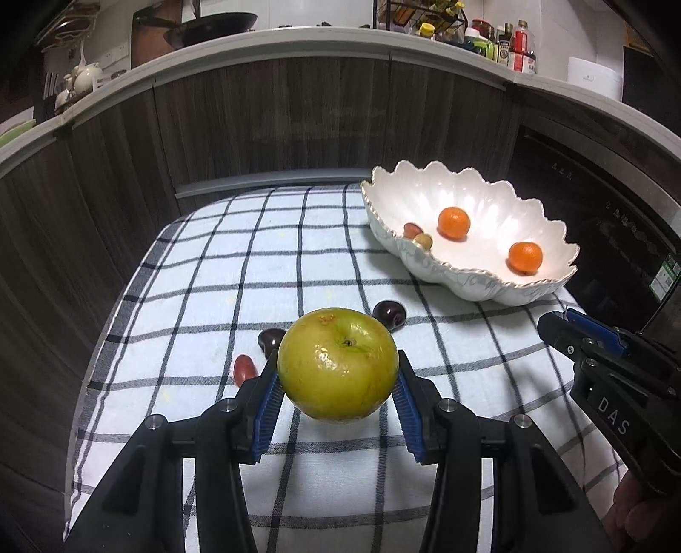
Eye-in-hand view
### the yellow-green apple seen at (339, 364), width
a: 4 centimeters b: 2 centimeters
a

### Can you see whether the checked cloth seen at (264, 255) or the red grape seen at (245, 368) is farther from the camera?
a: the red grape b: the checked cloth
b

### How far off is the yellow-green apple seen at (339, 364) from whoever took this picture?
a: 8 centimeters b: 6 centimeters
a

